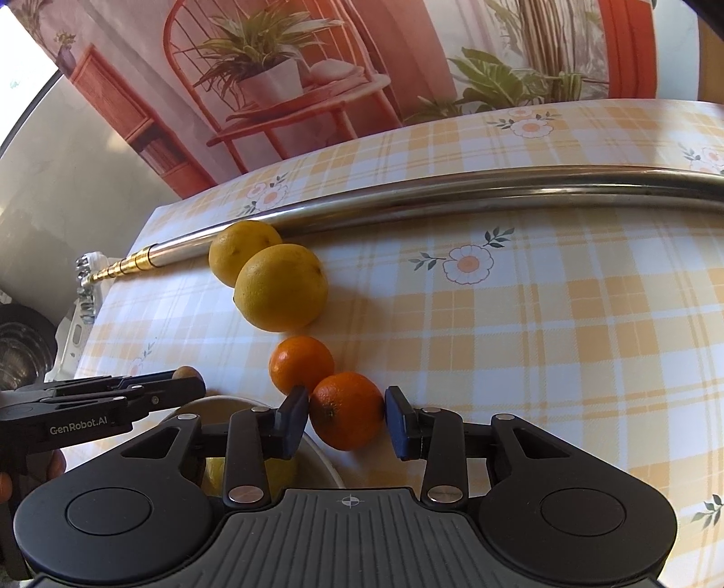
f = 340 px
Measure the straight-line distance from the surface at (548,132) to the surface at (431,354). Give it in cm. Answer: 22.6
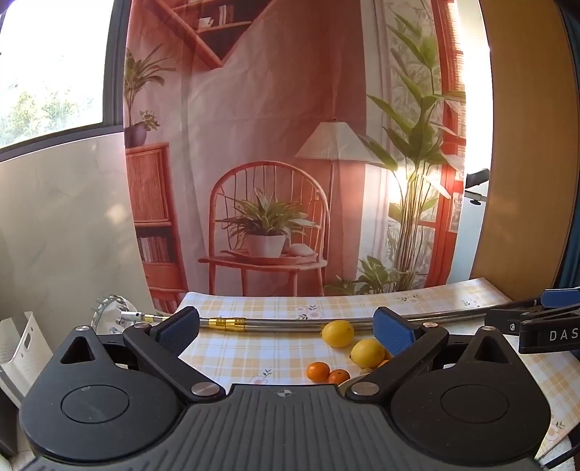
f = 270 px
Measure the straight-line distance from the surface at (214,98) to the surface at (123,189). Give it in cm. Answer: 62.4
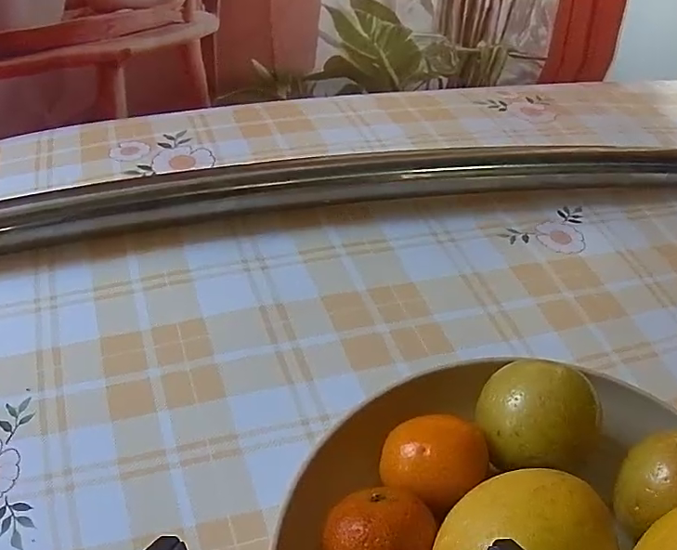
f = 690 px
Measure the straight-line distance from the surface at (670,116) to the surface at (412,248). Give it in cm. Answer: 34.4
